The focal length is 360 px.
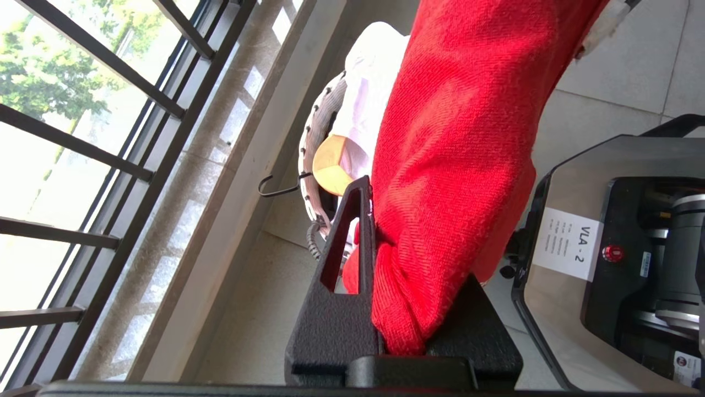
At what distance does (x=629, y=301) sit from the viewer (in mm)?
604

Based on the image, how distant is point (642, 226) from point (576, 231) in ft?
0.367

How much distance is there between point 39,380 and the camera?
1.957ft

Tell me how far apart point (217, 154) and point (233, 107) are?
4.23 inches

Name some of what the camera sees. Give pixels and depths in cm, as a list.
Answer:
- white label [568, 243]: 62.6 cm

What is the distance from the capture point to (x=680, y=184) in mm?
616

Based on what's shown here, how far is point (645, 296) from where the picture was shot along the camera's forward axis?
0.600m

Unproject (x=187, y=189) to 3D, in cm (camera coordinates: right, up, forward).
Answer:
(-33.5, 3.0, 72.6)

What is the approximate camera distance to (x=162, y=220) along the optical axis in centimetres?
71.4

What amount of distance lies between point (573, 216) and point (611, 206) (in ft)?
0.223

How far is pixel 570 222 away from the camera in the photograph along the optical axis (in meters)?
0.632

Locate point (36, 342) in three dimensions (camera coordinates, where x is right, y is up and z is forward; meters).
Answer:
(-0.540, -0.237, 0.607)

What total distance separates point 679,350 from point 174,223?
93.8 centimetres

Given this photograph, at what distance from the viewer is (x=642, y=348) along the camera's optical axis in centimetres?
60.6

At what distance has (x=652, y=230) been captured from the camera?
0.617 m
